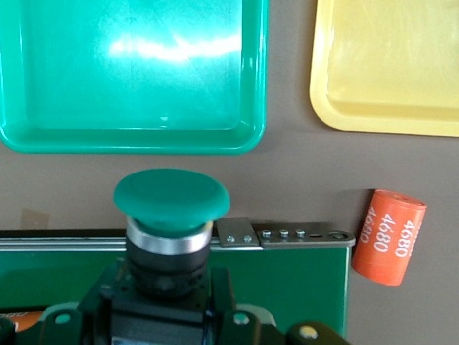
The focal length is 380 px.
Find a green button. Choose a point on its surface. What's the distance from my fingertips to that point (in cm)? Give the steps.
Where the fingertips would meet: pixel (167, 290), depth ≈ 16.4 cm
Green button: pixel (173, 202), depth ≈ 12.4 cm
Forward = object depth - fingertip depth = 12.4 - 16.4 = -4.0 cm
Right of the fingertips ≈ 0.5 cm
Down from the fingertips ≈ -4.3 cm
Total distance = √(forward² + right² + down²) = √((-4.0)² + 0.5² + (-4.3)²) = 5.9 cm
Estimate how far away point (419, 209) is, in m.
0.345
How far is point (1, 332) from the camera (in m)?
0.107
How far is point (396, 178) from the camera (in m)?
0.381
